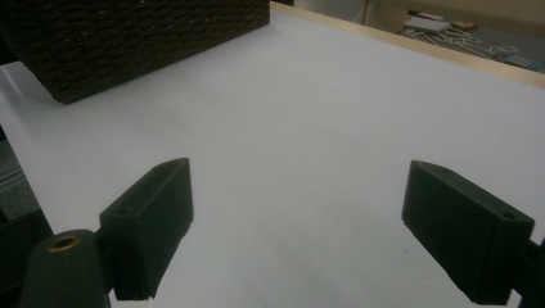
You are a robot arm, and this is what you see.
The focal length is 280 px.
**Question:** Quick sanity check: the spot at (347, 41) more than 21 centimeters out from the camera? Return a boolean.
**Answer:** true

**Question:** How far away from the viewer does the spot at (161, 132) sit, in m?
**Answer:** 0.306 meters

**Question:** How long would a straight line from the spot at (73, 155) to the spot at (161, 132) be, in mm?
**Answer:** 88 millimeters

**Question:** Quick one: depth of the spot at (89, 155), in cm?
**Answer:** 28.4 centimeters

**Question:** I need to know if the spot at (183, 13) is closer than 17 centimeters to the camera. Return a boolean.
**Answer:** false

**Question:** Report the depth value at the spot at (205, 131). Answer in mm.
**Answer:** 306 millimeters

